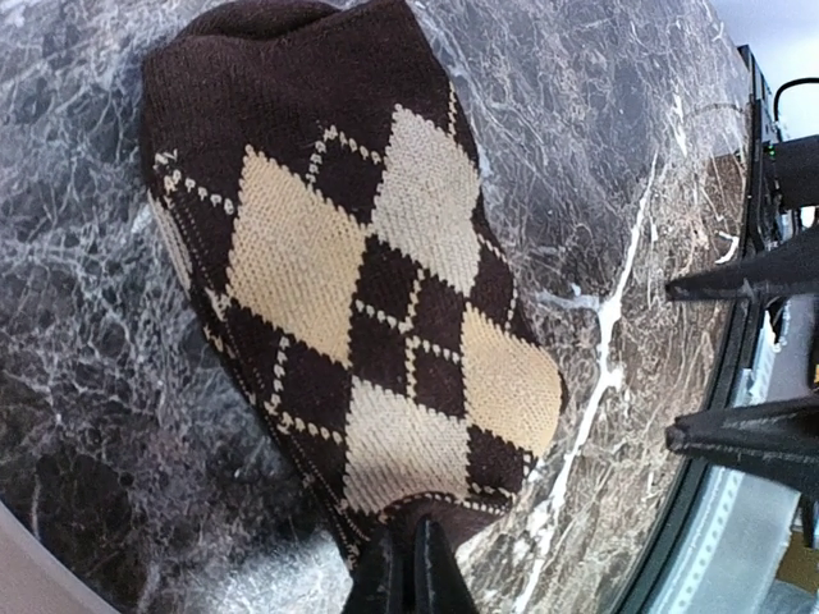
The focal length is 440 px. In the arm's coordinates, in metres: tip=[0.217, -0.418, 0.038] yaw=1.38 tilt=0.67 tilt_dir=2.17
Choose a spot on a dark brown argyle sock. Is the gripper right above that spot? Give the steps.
Dark brown argyle sock: pixel (311, 156)
Where the gripper would land: (361, 501)
Offset right in the image ≈ -0.018 m
Offset up in the image ≈ 0.087 m
Image right, in the arm's axes = (cos(yaw), sin(yaw)) = (cos(1.38), sin(1.38)) = (0.190, 0.982)
Image up, in the arm's axes = (-sin(yaw), cos(yaw)) = (-0.982, 0.190)
Move = offset right · image right + offset up · image up = -0.018 · (0.190, 0.982) + 0.087 · (-0.982, 0.190) = (-0.089, -0.001) m
Target = tip + move = (0.217, -0.418) + (-0.089, -0.001) = (0.128, -0.419) m
Length of the move = √((-0.089)² + (-0.001)²) = 0.089 m
Lined up (within 0.02 m)? 0.089 ≥ 0.02, so no
